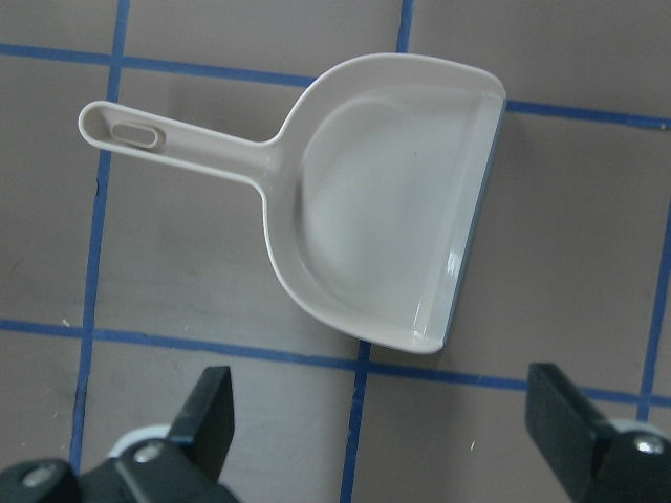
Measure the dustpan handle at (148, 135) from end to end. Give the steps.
Physical span ≈ 13.7 cm
Opposite edges: (78, 117), (269, 167)
Span in the image = √((269 - 78)² + (167 - 117)²) = 197 px
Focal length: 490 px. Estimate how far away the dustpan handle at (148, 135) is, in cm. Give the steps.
Depth = focal length × physical span / span in the image = 490 × 13.7 / 197 = 34.1 cm
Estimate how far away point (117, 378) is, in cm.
42.4
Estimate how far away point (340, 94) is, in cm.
40.1
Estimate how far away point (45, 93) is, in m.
0.417
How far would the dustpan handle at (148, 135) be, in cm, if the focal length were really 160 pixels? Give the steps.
Depth = focal length × physical span / span in the image = 160 × 13.7 / 197 = 11.1 cm
